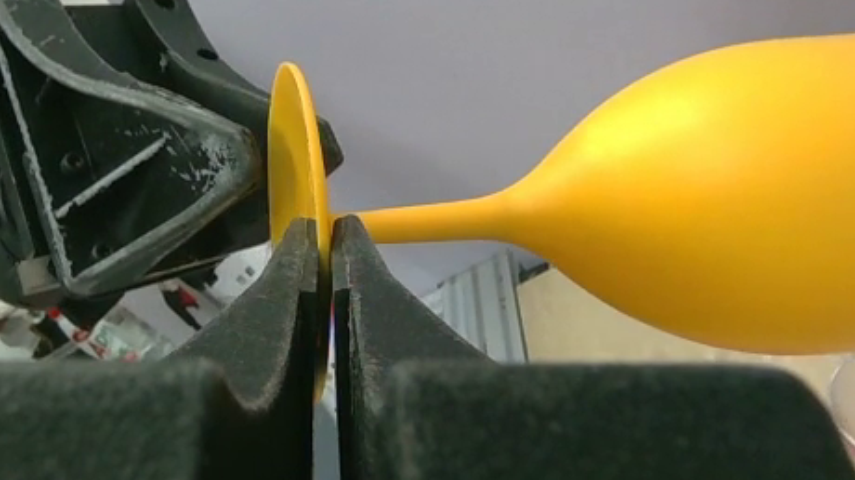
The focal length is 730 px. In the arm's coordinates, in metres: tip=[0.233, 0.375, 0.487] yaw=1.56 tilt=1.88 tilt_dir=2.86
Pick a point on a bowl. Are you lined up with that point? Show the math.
Bowl: pixel (748, 196)
Spot straight below the gripper: (326, 226)
Offset right in the picture ≈ 0.070 m
Offset up in the picture ≈ 0.001 m
Picture right, in the arm's axes = (cos(yaw), sin(yaw)) = (cos(1.56), sin(1.56)) = (0.011, 1.000)
Picture up, in the arm's axes = (-sin(yaw), cos(yaw)) = (-1.000, 0.011)
Move = offset right · picture right + offset up · picture up = 0.070 · (0.011, 1.000) + 0.001 · (-1.000, 0.011) = (0.000, 0.070) m
Goal = tip + move = (0.233, 0.375) + (0.000, 0.070) = (0.233, 0.445) m
Distance to move = √(0.000² + 0.070²) = 0.070 m
Lined up (within 0.02 m)? 0.070 ≥ 0.02, so no
